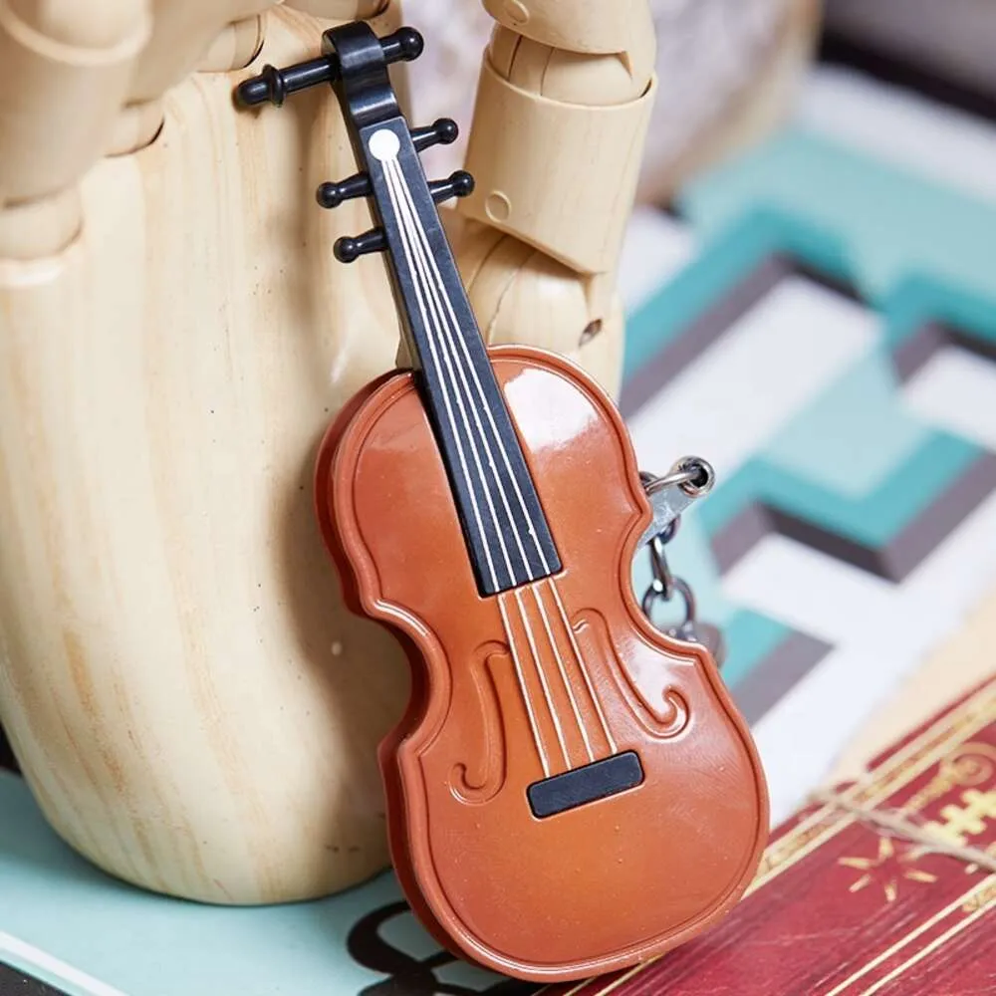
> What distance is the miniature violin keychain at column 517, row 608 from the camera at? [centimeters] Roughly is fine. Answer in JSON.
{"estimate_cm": 27}
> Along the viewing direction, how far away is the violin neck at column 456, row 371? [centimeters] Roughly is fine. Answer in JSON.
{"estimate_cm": 27}
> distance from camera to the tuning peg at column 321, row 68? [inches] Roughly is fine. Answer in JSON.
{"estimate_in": 10}
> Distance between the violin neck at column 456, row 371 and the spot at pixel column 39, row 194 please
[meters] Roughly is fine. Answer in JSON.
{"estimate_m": 0.05}
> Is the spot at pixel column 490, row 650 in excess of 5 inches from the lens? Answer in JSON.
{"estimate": true}
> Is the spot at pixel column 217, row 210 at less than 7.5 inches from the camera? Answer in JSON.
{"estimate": false}
